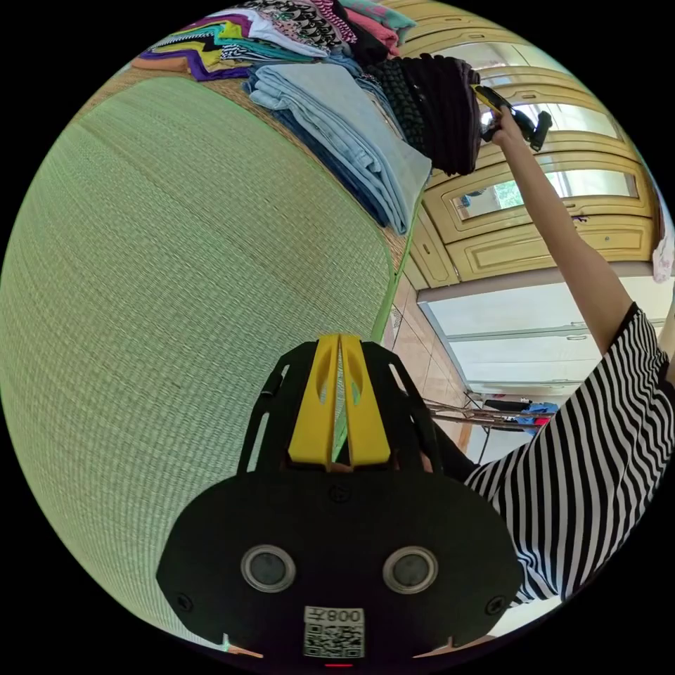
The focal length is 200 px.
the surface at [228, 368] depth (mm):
207
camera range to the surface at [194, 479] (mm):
159
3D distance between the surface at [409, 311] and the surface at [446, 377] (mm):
1524
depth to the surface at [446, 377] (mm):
2839
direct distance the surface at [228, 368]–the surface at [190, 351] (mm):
49
